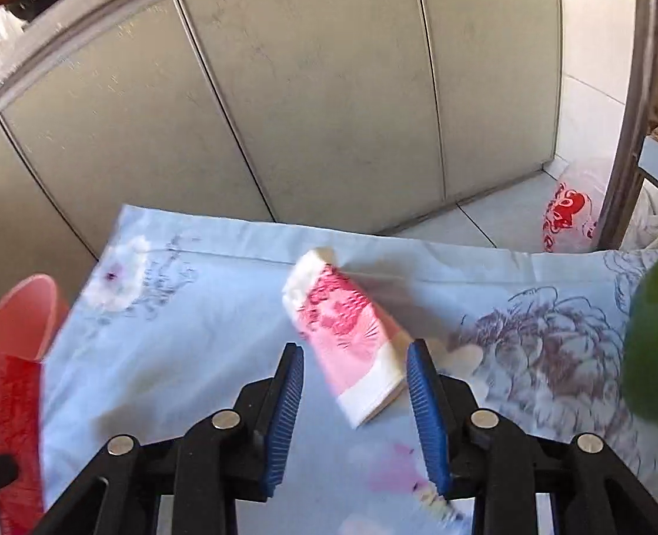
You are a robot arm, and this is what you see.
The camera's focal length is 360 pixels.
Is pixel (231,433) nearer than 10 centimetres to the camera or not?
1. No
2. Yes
2
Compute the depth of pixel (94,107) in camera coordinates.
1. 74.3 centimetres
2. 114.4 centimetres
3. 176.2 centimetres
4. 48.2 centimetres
4
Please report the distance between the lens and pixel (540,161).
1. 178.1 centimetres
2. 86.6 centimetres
2
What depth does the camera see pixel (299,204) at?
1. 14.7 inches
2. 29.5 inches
2
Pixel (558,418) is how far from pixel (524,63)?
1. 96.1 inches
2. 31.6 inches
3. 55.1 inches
2
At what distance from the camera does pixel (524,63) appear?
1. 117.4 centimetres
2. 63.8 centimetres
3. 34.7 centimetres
2
